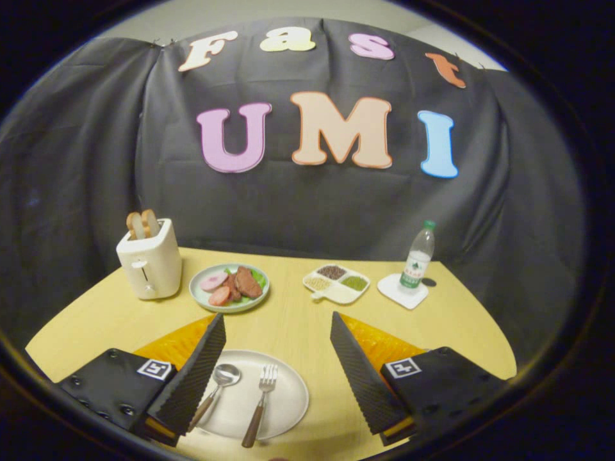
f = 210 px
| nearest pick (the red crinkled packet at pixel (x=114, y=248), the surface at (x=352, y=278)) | red crinkled packet not found |
| lens-to-surface at (x=257, y=260) distance | 669mm |
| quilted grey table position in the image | not visible |
| distance camera to the toaster | 369mm |
| the divided dish depth | 540mm |
